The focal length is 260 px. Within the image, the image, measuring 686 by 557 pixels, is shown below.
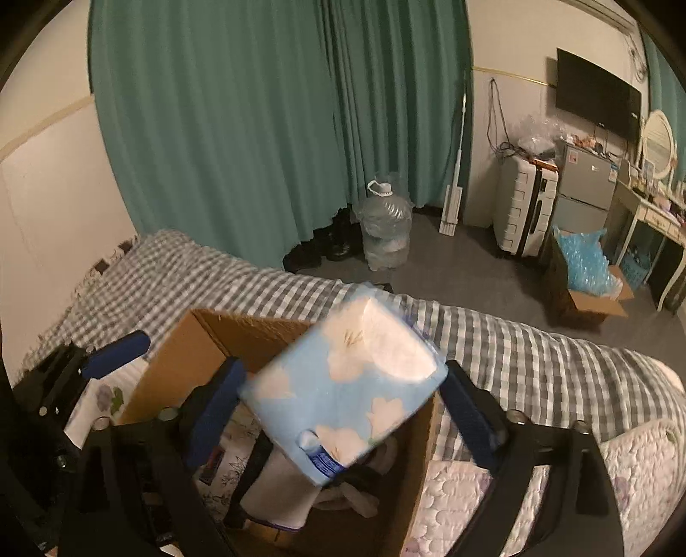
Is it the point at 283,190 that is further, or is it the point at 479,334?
the point at 283,190

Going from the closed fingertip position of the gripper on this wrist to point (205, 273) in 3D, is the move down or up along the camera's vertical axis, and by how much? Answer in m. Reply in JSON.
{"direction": "up", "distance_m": 0.062}

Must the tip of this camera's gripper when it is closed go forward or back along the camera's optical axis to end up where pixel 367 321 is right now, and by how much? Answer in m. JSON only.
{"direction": "back", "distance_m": 0.032}

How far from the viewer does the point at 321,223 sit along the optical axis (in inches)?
67.52

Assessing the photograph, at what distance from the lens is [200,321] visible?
0.222 metres

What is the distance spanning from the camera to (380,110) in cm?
151.9

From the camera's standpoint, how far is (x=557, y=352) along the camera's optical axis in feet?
0.717

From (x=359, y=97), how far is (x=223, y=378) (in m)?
1.957

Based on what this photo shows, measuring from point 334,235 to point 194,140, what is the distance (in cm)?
107.1

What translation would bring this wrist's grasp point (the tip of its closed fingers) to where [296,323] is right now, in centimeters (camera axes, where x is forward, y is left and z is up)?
(6.0, 3.4, 1.1)

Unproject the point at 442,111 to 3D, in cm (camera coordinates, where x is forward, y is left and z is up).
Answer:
(137.7, -66.6, 116.9)

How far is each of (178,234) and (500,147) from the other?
71.06 inches

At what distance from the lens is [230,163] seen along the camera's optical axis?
0.925m

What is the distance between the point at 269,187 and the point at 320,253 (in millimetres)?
518

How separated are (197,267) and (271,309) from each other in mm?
212

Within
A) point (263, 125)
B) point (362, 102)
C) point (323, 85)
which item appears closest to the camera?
point (263, 125)

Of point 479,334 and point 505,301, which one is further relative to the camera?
point 505,301

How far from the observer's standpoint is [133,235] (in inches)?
23.03

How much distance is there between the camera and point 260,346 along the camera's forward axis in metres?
0.220

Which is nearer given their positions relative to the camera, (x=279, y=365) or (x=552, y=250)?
(x=279, y=365)

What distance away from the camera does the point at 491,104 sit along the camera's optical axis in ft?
3.802

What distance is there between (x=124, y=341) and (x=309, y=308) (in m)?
0.235

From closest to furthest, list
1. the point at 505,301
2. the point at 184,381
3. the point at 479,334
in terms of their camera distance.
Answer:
1. the point at 184,381
2. the point at 479,334
3. the point at 505,301

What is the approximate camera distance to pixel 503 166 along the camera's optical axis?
1286mm

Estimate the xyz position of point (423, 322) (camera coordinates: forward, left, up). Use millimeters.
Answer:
(304, -97, -41)

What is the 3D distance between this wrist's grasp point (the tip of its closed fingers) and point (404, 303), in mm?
224

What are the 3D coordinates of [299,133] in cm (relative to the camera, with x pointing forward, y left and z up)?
(126.7, 23.8, 85.0)
